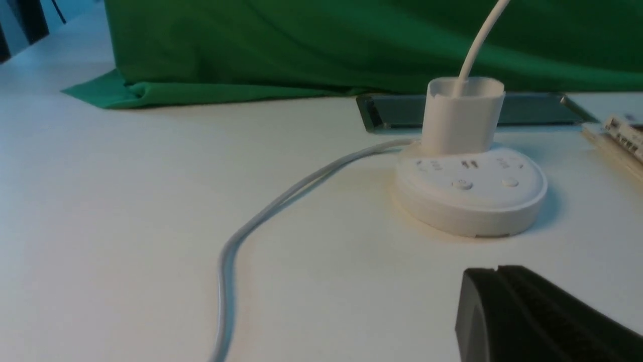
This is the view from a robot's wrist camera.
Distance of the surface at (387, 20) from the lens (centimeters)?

approx. 56.2cm

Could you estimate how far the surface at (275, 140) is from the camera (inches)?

approx. 20.1in

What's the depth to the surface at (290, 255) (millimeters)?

approx. 354mm

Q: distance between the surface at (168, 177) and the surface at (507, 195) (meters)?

approx. 0.311m

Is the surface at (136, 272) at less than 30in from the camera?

yes

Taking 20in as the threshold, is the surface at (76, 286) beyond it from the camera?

no

